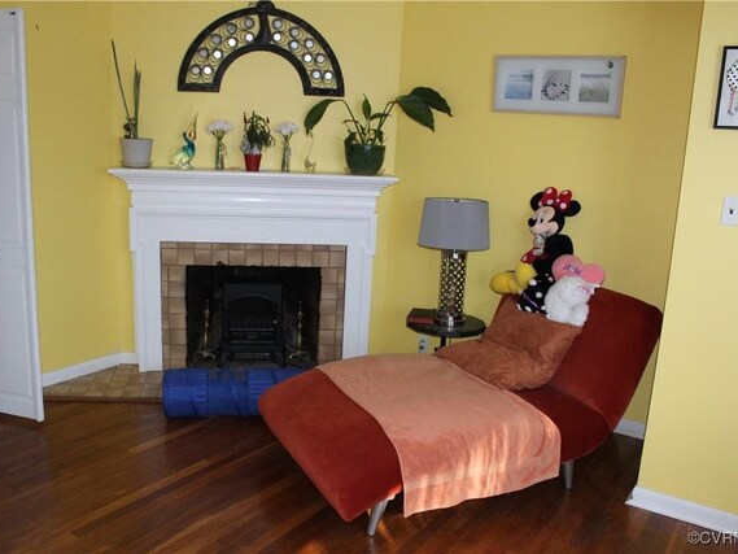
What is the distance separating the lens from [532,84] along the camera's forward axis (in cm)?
366

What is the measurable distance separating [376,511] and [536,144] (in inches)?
82.4

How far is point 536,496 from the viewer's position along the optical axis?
9.61 feet

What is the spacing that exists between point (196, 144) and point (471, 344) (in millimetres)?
1959

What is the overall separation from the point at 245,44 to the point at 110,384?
6.72ft

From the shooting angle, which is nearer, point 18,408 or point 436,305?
point 18,408

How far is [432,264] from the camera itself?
164 inches

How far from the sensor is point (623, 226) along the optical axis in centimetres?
349

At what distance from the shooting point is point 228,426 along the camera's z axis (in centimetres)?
346

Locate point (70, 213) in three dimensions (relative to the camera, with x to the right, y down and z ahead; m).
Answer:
(-1.65, -0.35, 3.84)

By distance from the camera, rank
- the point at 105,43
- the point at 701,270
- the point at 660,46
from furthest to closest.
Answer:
the point at 105,43 → the point at 660,46 → the point at 701,270

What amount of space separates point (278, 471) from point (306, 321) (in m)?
1.58

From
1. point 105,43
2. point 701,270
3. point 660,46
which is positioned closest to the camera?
point 701,270

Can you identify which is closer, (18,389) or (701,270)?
(701,270)

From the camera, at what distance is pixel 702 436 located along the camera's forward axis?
2707 millimetres

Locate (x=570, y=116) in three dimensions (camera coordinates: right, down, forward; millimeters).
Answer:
(1018, -815, 3577)

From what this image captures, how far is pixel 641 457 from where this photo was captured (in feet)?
9.98

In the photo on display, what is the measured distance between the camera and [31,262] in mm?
3194

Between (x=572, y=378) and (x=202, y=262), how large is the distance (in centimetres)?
216

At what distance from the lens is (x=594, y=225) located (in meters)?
3.56

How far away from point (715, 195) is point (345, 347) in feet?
7.56

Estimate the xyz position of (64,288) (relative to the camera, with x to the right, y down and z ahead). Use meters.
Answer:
(-1.70, 0.07, 3.88)
